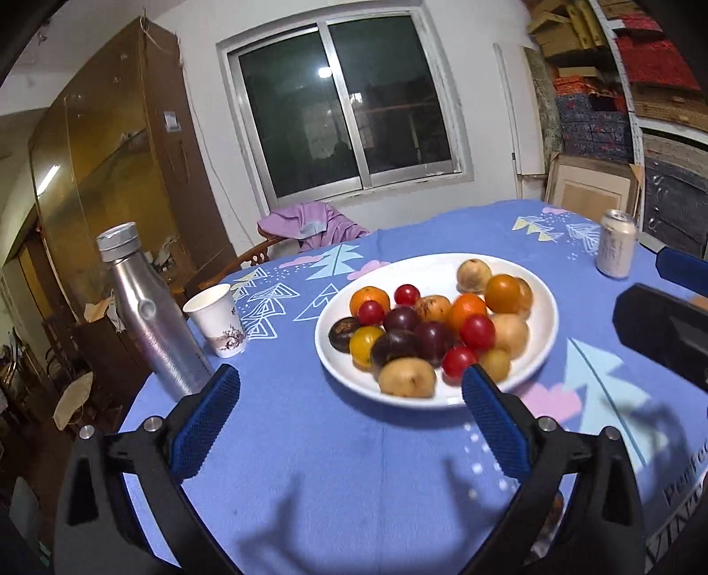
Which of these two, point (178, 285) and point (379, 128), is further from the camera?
point (379, 128)

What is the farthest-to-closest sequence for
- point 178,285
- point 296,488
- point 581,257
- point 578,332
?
point 178,285
point 581,257
point 578,332
point 296,488

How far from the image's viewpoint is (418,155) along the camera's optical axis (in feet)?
4.42

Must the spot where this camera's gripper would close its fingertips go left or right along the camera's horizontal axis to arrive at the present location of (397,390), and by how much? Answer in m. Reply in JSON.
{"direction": "right", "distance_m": 0.035}

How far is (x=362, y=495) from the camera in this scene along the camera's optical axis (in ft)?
0.49

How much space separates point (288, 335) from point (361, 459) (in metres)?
0.21

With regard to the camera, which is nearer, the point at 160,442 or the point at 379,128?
the point at 160,442

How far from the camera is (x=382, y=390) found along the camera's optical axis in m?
0.19

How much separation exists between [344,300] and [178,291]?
33.86 inches

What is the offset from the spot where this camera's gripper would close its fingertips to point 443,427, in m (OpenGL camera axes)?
(0.073, -0.071, -0.054)

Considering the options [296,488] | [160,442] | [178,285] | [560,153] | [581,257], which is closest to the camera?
[160,442]

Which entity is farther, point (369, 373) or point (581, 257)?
point (581, 257)

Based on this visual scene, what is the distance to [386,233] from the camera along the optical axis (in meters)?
0.58

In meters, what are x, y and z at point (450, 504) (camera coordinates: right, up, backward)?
(0.065, -0.139, -0.127)

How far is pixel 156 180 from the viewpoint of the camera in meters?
0.85

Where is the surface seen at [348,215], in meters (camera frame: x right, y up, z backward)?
(-0.009, 0.401, -1.394)

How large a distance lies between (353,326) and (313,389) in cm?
7.6

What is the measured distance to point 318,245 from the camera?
110.6cm

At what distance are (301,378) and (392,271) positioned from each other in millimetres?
190

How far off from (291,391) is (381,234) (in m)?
0.41

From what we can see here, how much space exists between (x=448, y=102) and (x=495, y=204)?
100.7 cm

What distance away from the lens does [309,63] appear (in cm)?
108.9

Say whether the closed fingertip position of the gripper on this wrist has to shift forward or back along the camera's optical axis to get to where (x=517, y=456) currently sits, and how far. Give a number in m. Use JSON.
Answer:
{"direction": "back", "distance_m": 0.073}

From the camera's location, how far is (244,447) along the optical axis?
20.4 cm

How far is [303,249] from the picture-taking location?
1.16 m

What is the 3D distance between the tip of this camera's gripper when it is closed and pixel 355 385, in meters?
0.08

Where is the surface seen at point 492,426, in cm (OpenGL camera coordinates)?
(5.0, -4.7, -7.7)
